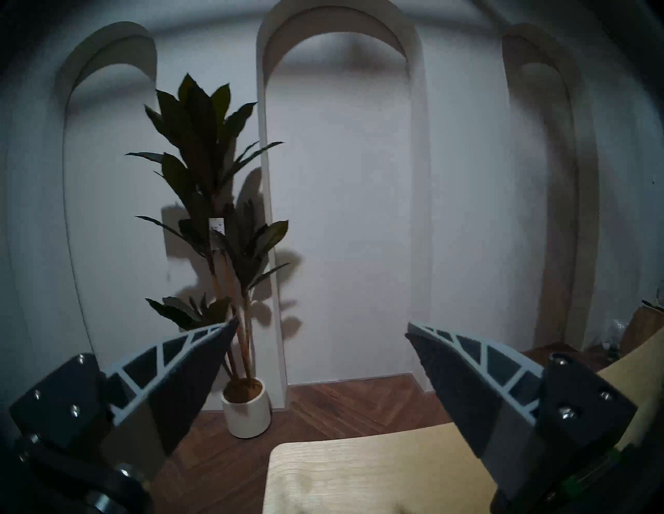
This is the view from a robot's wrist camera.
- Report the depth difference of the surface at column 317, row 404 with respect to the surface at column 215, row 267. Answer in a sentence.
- The depth gap between the surface at column 215, row 267 and the farther surface at column 317, row 404 is 0.24 m.
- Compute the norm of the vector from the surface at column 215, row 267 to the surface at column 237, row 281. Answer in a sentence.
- The estimated distance from the surface at column 237, row 281 to the surface at column 215, row 267 is 0.12 m.
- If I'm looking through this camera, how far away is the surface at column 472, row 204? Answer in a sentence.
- The scene depth at the surface at column 472, row 204 is 1.22 m.
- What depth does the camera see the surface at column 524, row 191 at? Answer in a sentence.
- The surface at column 524, row 191 is at a depth of 1.43 m.
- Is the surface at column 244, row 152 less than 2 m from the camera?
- yes
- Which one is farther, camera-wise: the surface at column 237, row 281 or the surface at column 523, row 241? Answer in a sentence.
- Comparing the surface at column 237, row 281 with the surface at column 523, row 241, the object at greater depth is the surface at column 523, row 241.
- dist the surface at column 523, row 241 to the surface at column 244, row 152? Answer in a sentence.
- As the crow flies, the surface at column 523, row 241 to the surface at column 244, row 152 is 1.70 m.
